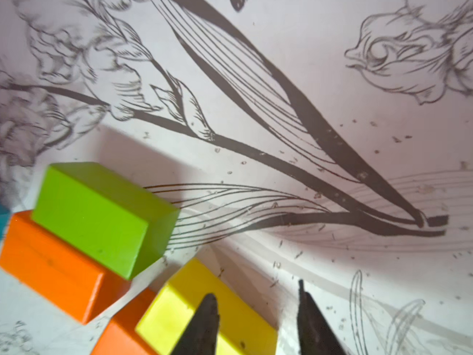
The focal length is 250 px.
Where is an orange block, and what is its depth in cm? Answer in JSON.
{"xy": [62, 275], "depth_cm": 12.1}
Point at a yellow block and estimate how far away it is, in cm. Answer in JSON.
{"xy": [246, 342], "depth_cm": 11.2}
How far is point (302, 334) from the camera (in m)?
0.09
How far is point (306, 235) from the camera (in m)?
0.13
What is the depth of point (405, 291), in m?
0.12
